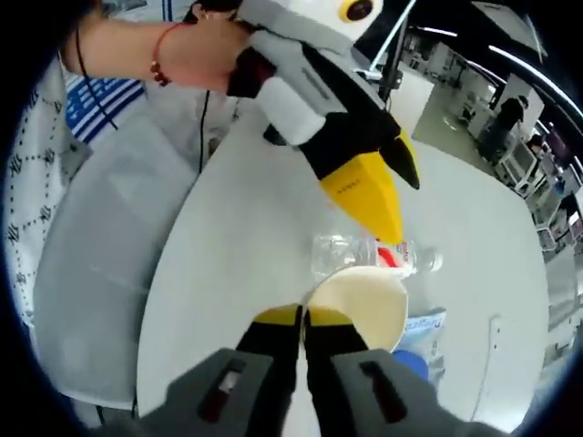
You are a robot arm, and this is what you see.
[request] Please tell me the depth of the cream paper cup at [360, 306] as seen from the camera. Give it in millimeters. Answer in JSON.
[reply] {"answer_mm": 113}
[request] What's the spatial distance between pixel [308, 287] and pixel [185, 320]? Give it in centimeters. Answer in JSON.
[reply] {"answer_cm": 16.1}
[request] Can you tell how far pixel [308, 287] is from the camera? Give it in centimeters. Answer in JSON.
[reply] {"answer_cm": 21.7}
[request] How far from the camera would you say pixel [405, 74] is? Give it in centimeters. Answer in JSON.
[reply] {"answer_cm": 106.8}
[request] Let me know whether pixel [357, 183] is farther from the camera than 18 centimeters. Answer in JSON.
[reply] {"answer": false}
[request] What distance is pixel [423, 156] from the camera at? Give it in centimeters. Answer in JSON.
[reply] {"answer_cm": 37.5}
